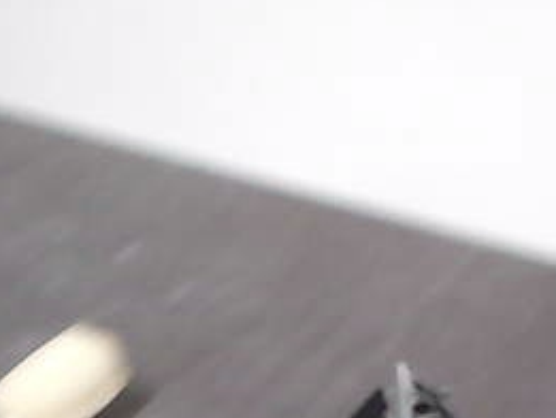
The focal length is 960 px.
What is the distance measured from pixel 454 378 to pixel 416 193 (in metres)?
0.243

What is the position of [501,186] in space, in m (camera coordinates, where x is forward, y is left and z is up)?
(0.833, -0.197, 0.020)

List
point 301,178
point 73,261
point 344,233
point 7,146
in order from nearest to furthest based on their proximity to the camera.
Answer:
point 73,261 → point 344,233 → point 301,178 → point 7,146

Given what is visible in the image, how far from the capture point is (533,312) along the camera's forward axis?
76.5cm

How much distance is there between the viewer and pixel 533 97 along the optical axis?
2.575 feet

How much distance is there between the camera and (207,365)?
0.693 m

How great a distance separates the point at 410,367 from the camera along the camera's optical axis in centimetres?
69.3

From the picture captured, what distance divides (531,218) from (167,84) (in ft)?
1.266

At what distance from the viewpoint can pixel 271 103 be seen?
0.923 metres

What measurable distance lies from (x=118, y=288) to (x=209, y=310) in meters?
0.078

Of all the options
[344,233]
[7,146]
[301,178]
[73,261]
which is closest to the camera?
[73,261]

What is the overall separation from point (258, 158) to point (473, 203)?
8.84 inches

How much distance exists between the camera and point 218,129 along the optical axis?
968 mm

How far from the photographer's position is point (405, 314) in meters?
0.757

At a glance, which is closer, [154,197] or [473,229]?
[473,229]

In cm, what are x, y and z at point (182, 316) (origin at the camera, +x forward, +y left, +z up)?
(74.6, 7.2, -8.2)

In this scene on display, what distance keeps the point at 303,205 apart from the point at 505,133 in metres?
0.218

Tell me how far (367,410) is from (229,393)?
0.557m

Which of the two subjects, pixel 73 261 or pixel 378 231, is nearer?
pixel 73 261

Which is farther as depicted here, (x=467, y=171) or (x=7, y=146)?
(x=7, y=146)

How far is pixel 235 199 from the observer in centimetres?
94.0

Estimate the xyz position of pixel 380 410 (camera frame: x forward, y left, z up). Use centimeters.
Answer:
(11.8, -1.3, -2.5)

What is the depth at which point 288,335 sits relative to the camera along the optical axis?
2.389ft
